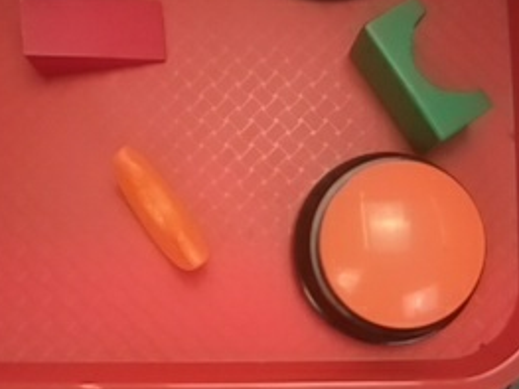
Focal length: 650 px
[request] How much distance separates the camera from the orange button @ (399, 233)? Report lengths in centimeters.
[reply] 26.8 cm
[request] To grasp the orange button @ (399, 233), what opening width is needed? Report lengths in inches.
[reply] 2.7 in
